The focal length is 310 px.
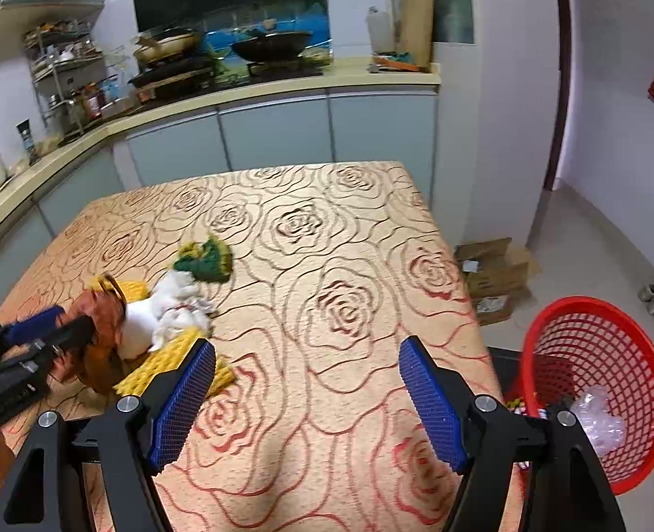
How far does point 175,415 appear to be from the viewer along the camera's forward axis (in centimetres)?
7.5

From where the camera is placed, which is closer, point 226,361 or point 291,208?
point 226,361

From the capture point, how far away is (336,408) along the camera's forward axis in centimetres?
19.2

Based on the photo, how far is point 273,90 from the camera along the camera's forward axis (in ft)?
2.81

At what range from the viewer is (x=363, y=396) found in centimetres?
19.7

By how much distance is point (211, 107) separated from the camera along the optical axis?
0.87 metres

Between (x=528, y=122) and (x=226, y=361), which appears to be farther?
(x=528, y=122)

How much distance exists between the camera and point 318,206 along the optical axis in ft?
1.30

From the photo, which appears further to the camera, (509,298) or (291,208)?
(509,298)

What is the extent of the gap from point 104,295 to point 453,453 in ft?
0.74

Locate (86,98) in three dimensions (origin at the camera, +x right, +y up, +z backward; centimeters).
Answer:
(-104.6, 75.0, -88.7)

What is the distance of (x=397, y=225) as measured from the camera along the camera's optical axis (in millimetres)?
350

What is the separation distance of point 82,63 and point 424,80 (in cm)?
149.7

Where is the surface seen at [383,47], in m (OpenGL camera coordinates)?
(0.282, 1.019, -1.156)

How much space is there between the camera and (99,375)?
165 millimetres

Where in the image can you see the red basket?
(599, 387)

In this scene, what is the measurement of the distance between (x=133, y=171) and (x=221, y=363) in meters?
1.07

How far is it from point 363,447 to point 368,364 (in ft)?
0.21
